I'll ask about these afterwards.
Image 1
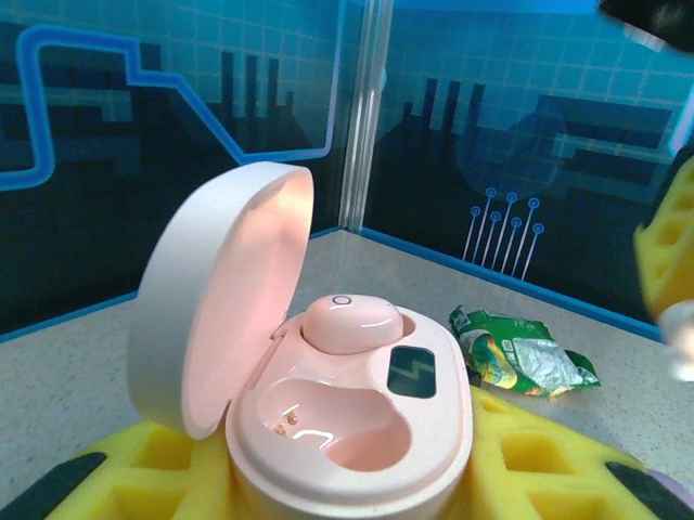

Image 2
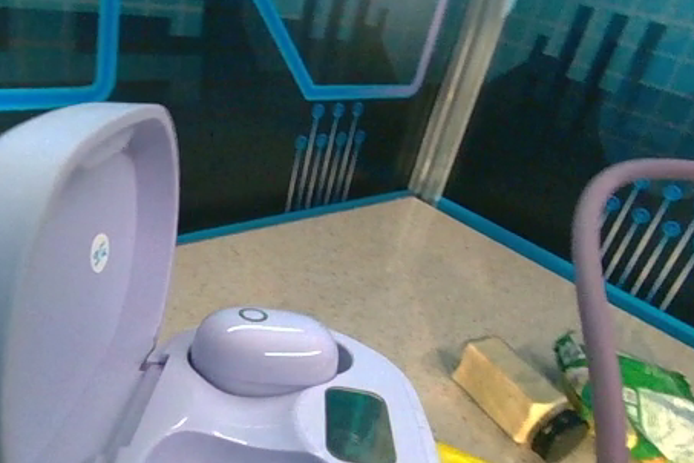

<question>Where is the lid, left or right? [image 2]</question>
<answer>right</answer>
